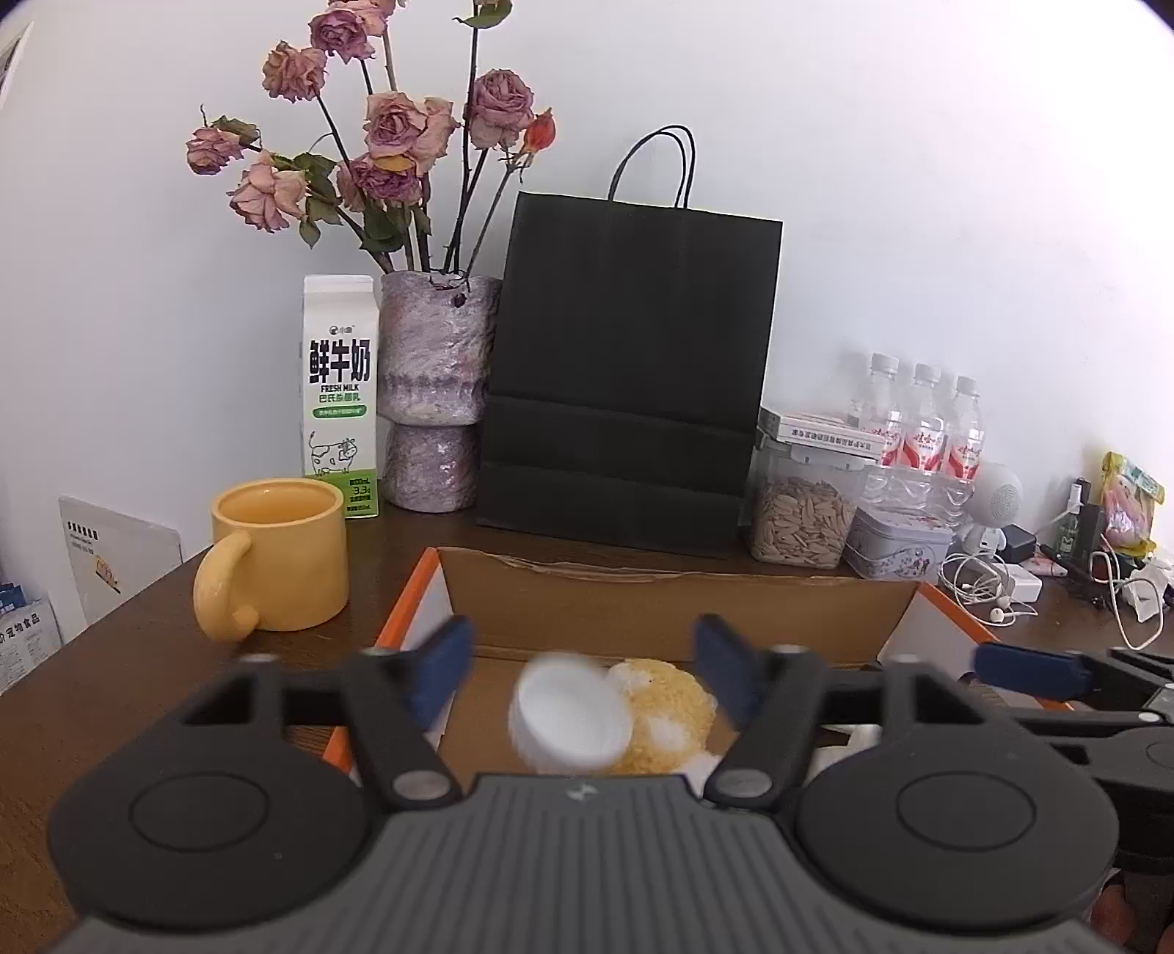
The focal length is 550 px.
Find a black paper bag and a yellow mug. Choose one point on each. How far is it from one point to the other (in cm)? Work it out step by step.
Black paper bag: pixel (633, 316), depth: about 48.1 cm
Yellow mug: pixel (275, 564), depth: about 29.4 cm
Gap across the image: about 30.9 cm
Depth gap = 48.1 - 29.4 = 18.7 cm
Distance = sqrt(gap across the image^2 + depth gap^2) = sqrt(30.9^2 + 18.7^2) = 36.1 cm
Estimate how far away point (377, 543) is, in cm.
46.5
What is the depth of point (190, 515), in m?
0.711
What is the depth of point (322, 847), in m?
0.044
